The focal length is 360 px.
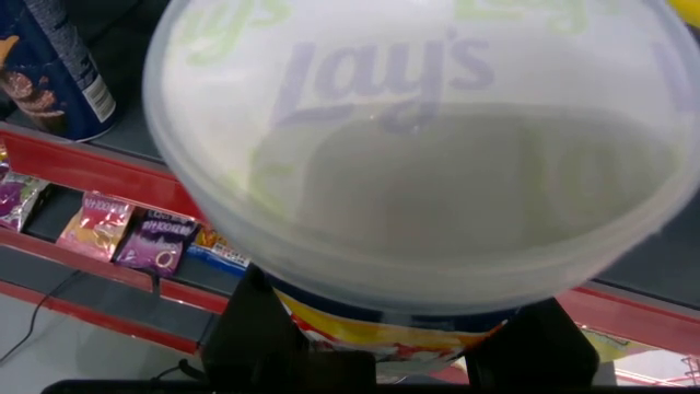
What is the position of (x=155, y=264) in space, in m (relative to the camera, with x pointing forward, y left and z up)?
(0.670, 0.359, -0.125)

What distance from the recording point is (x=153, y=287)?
683 millimetres

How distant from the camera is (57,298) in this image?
1015mm

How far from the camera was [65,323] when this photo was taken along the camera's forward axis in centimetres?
101.0

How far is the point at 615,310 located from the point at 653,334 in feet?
0.130

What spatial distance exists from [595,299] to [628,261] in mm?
46

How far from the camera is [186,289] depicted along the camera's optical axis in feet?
2.191

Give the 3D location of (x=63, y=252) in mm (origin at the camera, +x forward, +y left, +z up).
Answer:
(686, 543, -106)

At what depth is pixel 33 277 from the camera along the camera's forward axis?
102.1cm

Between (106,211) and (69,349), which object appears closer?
(106,211)

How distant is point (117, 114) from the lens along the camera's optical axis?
1.079 feet

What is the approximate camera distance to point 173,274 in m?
0.671

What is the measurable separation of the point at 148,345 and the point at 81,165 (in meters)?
0.883

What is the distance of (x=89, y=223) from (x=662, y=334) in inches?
33.86

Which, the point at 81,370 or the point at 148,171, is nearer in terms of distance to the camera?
the point at 148,171

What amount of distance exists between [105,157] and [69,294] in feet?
3.216

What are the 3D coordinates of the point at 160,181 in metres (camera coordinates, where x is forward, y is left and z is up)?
(0.303, 0.158, 0.013)

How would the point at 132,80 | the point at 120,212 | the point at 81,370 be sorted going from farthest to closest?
the point at 81,370, the point at 120,212, the point at 132,80

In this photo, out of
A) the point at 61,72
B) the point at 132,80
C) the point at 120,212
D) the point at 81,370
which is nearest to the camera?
the point at 61,72

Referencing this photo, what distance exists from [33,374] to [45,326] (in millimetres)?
119

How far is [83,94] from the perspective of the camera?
28.2cm

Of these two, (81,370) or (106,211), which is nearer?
(106,211)

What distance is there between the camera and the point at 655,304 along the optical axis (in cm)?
28.8
